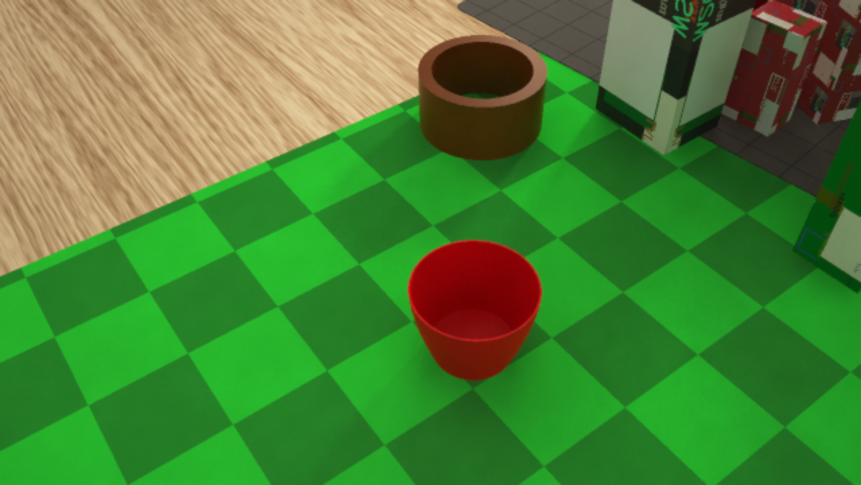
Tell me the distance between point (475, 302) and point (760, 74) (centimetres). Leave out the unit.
28
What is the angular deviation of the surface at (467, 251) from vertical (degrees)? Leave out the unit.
7
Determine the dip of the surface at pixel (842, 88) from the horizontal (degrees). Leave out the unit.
90
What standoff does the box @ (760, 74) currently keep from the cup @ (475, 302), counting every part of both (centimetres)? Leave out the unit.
26
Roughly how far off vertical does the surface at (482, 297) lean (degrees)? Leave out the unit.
17
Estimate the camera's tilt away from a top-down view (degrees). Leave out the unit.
45
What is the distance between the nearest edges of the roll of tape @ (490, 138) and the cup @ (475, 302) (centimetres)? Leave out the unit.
13
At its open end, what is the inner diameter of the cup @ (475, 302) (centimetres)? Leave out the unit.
7
